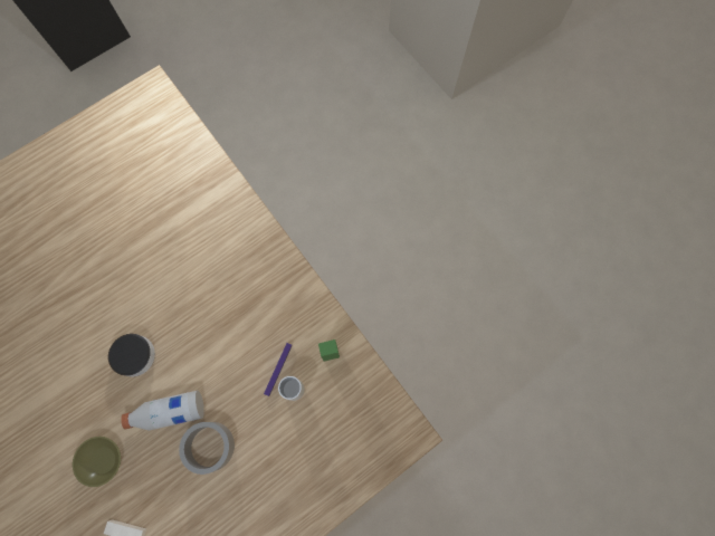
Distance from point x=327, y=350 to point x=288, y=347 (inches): 5
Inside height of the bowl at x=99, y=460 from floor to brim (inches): 1
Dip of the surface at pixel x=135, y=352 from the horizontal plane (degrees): 0
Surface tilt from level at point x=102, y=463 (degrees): 0
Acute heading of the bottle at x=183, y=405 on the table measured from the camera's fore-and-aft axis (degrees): 77
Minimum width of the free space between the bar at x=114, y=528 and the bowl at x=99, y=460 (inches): 3
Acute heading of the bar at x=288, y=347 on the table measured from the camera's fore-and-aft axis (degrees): 23
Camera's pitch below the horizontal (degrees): 74
